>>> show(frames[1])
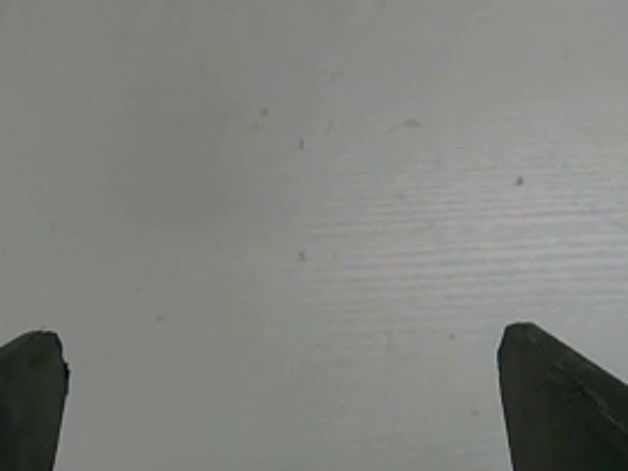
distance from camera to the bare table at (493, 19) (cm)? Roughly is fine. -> 36 cm.
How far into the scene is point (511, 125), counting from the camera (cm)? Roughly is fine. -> 35 cm.
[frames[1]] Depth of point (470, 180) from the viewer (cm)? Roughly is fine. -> 35 cm.
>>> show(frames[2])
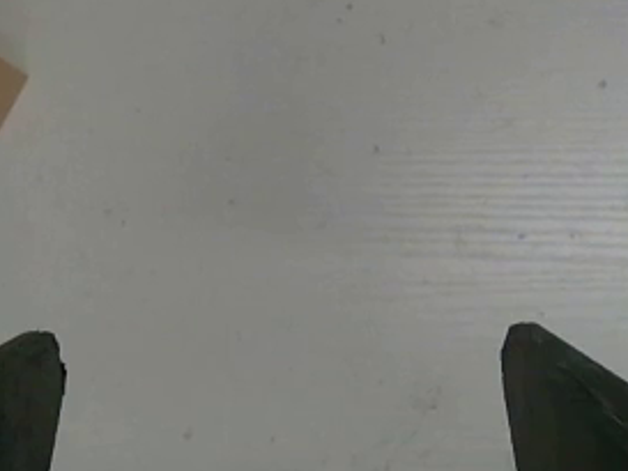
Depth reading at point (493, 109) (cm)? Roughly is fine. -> 34 cm.
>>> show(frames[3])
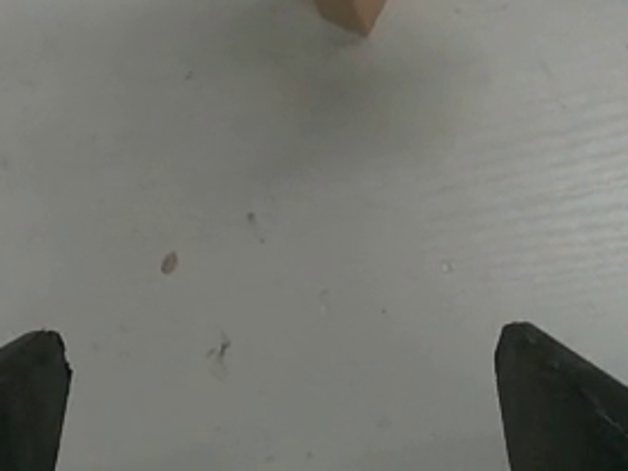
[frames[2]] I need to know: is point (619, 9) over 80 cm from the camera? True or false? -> False.
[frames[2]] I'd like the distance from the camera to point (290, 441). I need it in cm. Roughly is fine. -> 34 cm.
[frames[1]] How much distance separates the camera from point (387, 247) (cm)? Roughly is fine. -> 35 cm.
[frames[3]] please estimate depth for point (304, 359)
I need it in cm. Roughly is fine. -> 23 cm.
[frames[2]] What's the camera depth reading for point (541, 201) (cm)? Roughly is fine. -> 34 cm.
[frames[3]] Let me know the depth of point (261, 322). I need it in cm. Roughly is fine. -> 23 cm.
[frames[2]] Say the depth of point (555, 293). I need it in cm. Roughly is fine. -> 33 cm.
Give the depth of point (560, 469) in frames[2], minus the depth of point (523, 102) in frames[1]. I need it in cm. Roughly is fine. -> -23 cm.
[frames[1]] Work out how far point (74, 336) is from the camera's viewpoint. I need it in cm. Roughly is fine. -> 35 cm.
